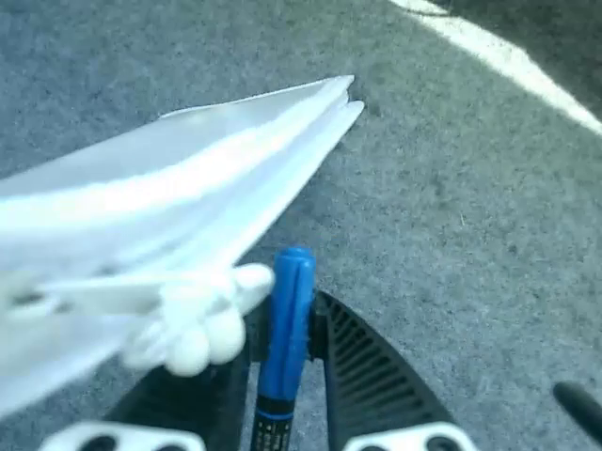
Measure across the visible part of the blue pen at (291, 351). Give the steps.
Physical span ≈ 1.1 cm
Endpoints: (269, 348), (306, 353)
Apparent span = √((306 - 269)² + (353 - 348)²) = 37 px
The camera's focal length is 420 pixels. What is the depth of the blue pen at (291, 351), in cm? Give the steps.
Depth = focal length × physical span / apparent span = 420 × 1.1 / 37 = 12.5 cm
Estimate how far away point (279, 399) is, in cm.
12.3
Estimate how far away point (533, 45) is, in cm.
28.1
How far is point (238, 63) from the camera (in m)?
0.304
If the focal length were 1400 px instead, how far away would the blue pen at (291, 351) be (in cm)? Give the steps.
Depth = focal length × physical span / apparent span = 1400 × 1.1 / 37 = 41.6 cm
